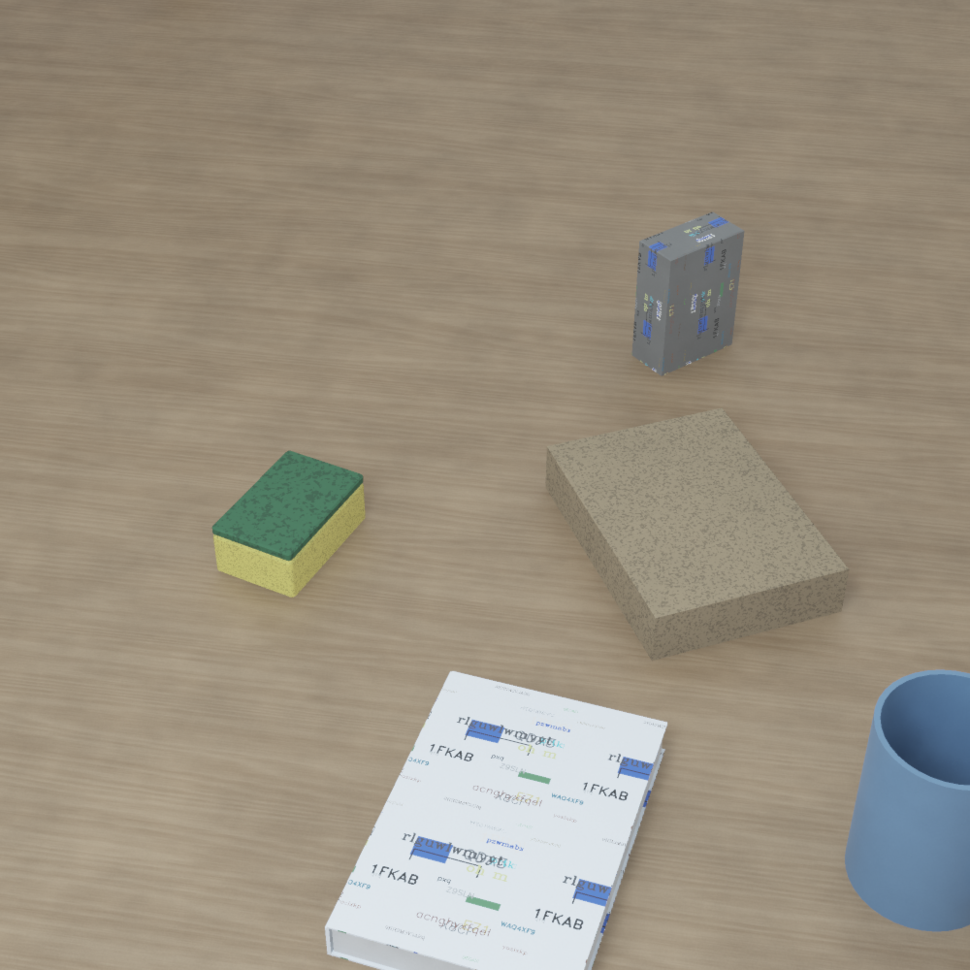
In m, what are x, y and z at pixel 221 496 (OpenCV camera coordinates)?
(-0.168, 0.007, 1.088)

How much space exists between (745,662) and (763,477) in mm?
133

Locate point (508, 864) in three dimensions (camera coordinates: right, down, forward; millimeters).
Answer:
(12, 186, 832)

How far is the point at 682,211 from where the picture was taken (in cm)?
137.1

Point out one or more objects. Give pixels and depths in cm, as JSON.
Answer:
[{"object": "sponge", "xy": [289, 523], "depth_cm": 101.2}]

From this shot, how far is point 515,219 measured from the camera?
1.361 m

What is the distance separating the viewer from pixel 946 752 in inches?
33.55

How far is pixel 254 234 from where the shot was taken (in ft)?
4.407

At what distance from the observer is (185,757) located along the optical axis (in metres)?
0.915

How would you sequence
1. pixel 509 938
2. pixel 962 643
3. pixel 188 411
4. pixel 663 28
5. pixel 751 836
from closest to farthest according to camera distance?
pixel 509 938
pixel 751 836
pixel 962 643
pixel 188 411
pixel 663 28

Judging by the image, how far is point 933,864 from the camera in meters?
0.798

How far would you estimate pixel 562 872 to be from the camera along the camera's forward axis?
82.8cm

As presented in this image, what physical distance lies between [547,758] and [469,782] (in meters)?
0.044

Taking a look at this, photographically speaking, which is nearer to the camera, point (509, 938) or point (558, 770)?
point (509, 938)

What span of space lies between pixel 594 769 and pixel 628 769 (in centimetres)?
1.8

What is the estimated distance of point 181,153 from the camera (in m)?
1.448

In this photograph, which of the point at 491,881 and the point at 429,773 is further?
the point at 429,773

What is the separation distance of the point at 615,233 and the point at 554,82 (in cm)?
27.1
